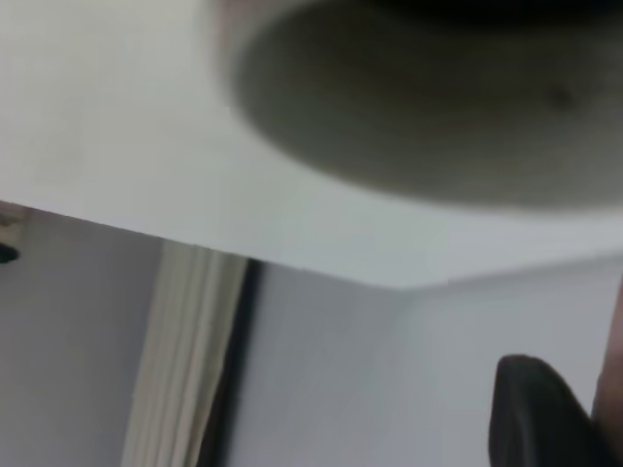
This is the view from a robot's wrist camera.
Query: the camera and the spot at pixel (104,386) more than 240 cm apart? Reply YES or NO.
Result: NO
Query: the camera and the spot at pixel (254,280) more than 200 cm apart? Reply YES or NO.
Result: NO
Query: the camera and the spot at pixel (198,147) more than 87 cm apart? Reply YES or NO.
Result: NO
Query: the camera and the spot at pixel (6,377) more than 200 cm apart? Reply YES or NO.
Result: NO
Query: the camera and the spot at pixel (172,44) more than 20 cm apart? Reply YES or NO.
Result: YES
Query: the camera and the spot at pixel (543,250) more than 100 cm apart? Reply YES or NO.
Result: NO
